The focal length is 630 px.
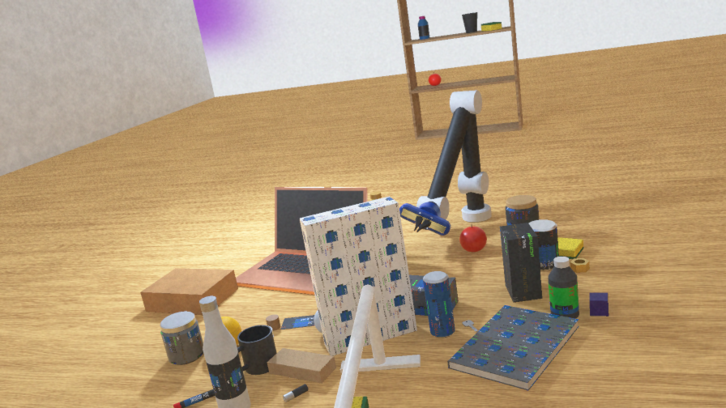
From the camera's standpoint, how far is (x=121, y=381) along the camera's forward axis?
53.74 inches

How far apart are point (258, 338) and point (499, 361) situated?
1.673 ft

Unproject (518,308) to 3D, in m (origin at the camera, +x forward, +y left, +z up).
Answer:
(1.365, -0.338, -0.225)

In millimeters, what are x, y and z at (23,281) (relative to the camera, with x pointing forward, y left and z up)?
(2076, 1116, -255)

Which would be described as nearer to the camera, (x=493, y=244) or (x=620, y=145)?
(x=493, y=244)

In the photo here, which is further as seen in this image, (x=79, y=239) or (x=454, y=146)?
(x=79, y=239)

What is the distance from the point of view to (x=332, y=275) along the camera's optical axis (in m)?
1.282

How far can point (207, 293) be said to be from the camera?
5.297 ft

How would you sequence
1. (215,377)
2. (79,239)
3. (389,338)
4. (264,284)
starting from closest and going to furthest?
(215,377) < (389,338) < (264,284) < (79,239)

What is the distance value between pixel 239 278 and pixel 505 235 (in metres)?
0.778

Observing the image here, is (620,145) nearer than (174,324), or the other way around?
(174,324)

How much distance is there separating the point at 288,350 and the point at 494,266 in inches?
23.50

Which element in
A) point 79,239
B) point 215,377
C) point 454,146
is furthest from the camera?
point 79,239

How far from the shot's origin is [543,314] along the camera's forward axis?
4.342ft

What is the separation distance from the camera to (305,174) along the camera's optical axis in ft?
9.349

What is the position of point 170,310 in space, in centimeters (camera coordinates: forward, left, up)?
(165.5, 50.5, -28.0)

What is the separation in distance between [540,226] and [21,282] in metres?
1.656

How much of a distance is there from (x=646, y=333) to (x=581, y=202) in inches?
31.08

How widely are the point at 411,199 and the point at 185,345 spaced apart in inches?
43.16

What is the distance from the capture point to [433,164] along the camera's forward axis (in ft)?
8.735

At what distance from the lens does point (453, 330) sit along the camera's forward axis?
133.2cm

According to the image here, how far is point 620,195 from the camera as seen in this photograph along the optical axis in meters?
1.969

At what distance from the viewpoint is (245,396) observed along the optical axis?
118.7 centimetres
